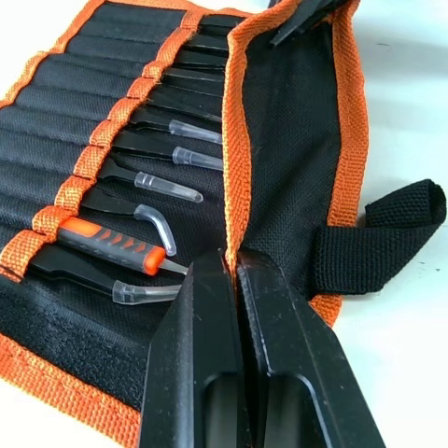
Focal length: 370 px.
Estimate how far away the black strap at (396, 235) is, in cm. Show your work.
Physical size ≈ 4.8 cm
Edges: (309, 277), (445, 213)
Size in the image = √((445 - 309)² + (277 - 213)²) = 150 px
Distance = focal length × physical size / size in the image = 370 × 4.8 / 150 = 11.8 cm
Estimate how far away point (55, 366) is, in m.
0.098
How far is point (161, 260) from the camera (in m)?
0.116
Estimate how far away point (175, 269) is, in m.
0.115
